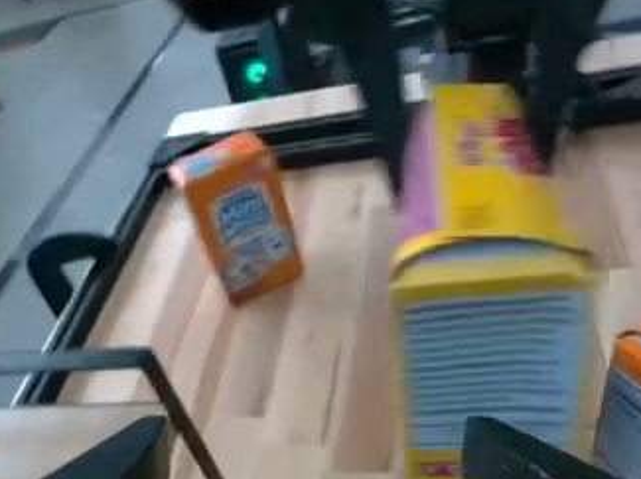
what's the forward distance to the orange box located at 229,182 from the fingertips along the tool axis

0.399m

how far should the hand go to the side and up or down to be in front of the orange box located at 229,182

0.039m left; 0.000m up

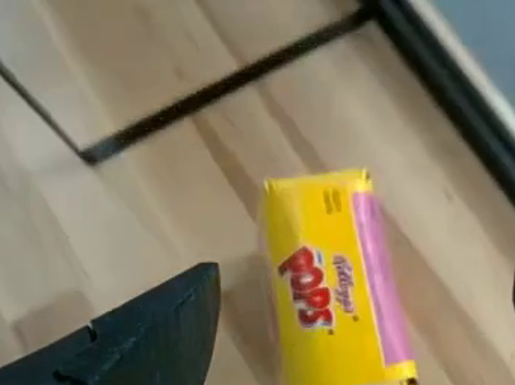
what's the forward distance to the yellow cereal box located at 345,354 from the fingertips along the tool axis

0.025m

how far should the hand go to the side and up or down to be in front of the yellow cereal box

0.006m left; 0.040m down

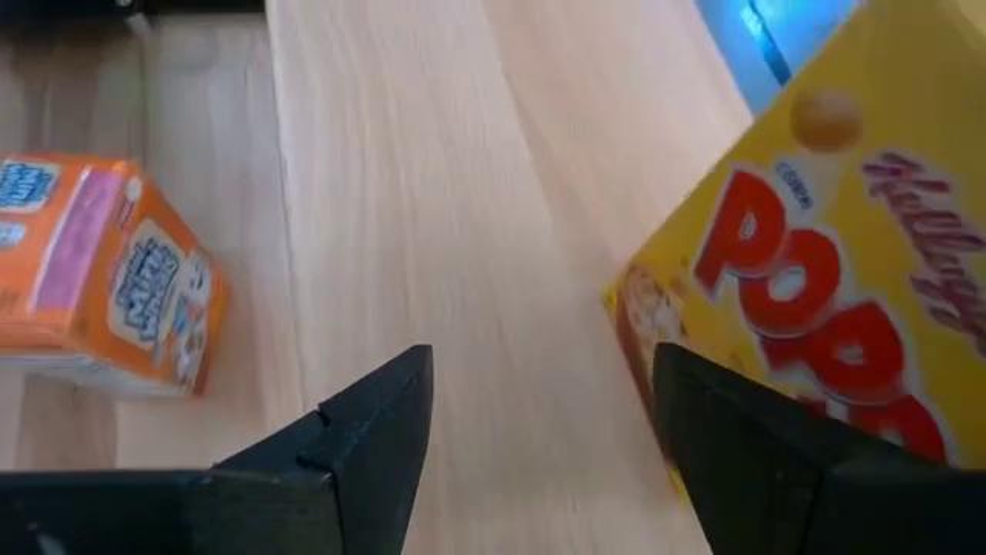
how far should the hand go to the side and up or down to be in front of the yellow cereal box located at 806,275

0.048m right; 0.023m up

